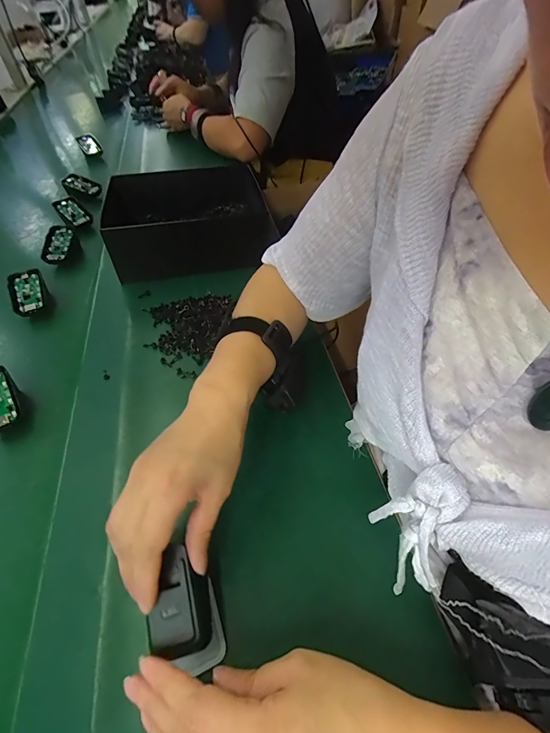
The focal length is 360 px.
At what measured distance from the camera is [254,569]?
0.291 m

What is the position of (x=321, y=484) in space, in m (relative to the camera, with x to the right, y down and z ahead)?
(0.043, 0.111, 0.333)

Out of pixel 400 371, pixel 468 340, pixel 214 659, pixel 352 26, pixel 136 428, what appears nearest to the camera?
pixel 468 340

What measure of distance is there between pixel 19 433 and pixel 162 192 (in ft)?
1.382

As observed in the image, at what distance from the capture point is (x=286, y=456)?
35.0cm

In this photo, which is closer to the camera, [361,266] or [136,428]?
[361,266]

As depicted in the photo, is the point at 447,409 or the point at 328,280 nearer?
the point at 447,409

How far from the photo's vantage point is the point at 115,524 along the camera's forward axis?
0.239 m

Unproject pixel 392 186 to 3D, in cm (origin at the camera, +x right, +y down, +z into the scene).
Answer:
(7.6, -11.7, 23.0)

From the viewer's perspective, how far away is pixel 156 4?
1.581 meters

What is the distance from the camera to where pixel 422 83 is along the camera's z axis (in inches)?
8.05

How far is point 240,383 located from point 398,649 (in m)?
0.223

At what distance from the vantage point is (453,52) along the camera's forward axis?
7.50 inches

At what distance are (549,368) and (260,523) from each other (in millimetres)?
245

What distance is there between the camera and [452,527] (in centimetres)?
18.4

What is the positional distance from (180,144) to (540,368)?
0.919 meters

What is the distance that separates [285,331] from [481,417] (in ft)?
0.639

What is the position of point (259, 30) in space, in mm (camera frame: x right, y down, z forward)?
(-31, -660, 698)

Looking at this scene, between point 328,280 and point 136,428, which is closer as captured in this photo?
point 328,280

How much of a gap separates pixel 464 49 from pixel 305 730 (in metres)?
0.356

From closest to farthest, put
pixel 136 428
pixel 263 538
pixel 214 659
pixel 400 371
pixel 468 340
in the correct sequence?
pixel 468 340 < pixel 400 371 < pixel 214 659 < pixel 263 538 < pixel 136 428

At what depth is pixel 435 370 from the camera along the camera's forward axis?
204mm

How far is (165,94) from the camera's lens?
863 millimetres
